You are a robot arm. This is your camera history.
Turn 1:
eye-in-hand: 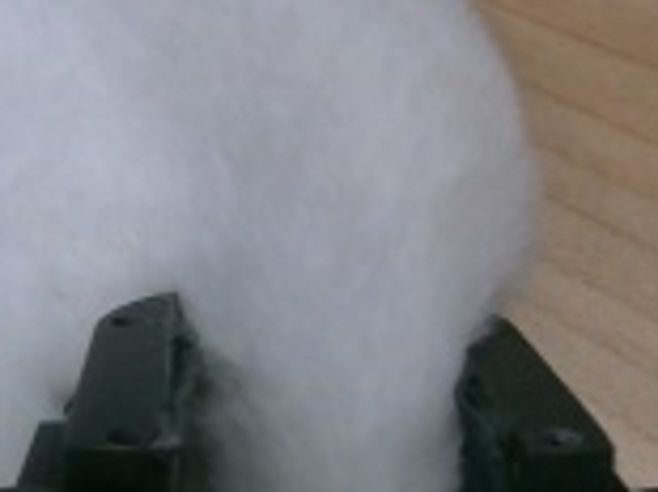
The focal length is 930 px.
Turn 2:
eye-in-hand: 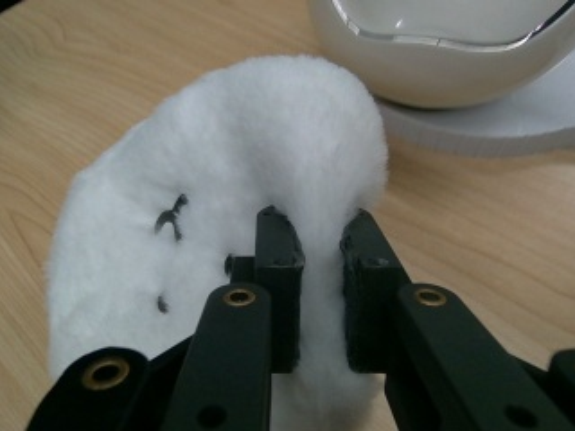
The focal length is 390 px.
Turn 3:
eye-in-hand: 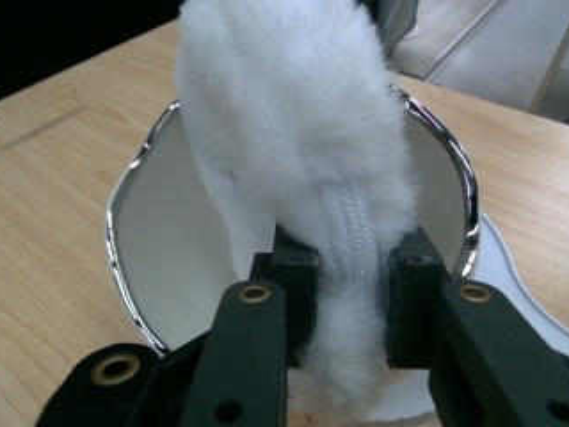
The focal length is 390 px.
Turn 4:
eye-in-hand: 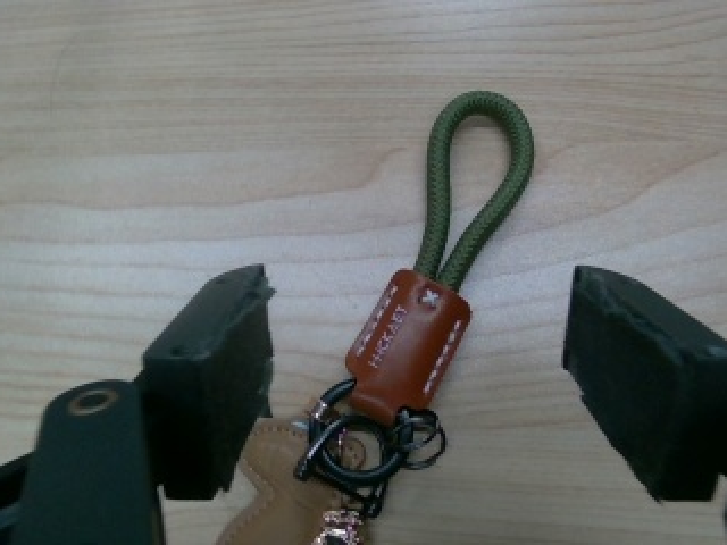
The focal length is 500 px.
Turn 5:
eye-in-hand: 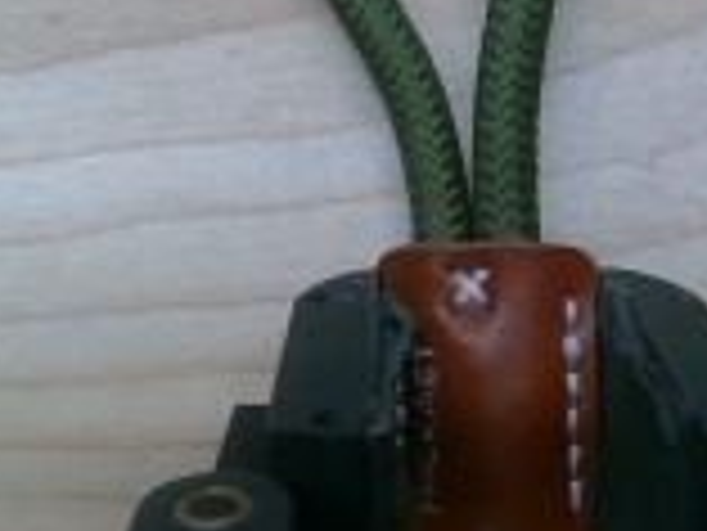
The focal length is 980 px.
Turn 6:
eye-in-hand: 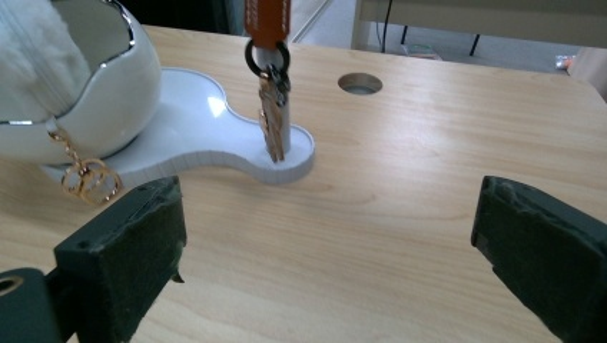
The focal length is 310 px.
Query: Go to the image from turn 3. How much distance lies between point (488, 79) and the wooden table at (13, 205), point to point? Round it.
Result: about 68 inches
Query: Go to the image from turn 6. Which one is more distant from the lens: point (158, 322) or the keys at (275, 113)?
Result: the keys at (275, 113)
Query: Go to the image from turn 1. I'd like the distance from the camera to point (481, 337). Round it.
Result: about 4 inches
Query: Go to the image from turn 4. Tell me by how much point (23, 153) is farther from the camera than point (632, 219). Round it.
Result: about 1 inch
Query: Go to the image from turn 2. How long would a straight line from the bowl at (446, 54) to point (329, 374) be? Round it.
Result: about 5 inches
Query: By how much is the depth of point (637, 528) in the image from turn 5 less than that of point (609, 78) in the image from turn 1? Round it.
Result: 2 inches
